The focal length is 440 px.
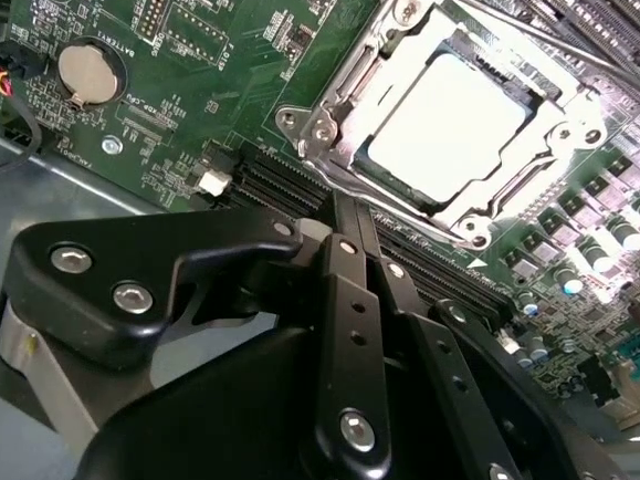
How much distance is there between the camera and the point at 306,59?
148 mm

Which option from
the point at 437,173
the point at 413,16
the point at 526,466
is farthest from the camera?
the point at 437,173

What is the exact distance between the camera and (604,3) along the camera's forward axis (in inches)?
5.24

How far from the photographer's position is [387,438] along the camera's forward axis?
0.06 metres

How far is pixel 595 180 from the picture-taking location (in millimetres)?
168

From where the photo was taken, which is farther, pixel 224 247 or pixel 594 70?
pixel 594 70

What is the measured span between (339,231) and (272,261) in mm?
30

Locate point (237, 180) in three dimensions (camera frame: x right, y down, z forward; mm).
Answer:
(-31, -22, 165)

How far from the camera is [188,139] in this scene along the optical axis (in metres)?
0.17

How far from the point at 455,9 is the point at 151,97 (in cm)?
10.6

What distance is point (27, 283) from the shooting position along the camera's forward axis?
0.218 feet

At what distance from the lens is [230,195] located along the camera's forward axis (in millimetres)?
172

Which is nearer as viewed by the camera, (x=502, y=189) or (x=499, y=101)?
(x=499, y=101)

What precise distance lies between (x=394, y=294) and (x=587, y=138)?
0.11m

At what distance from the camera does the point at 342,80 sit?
14.6cm

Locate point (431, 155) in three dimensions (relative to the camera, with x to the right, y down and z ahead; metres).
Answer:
(0.039, -0.030, 0.157)

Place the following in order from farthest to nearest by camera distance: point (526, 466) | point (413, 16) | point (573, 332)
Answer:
1. point (573, 332)
2. point (413, 16)
3. point (526, 466)

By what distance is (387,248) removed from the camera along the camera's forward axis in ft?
0.62

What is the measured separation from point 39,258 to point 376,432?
59mm

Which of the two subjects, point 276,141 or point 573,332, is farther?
point 573,332

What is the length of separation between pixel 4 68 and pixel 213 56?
0.215 ft

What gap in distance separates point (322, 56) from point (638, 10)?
9.6 centimetres

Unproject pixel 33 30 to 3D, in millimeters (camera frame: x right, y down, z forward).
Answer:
(-97, -71, 146)
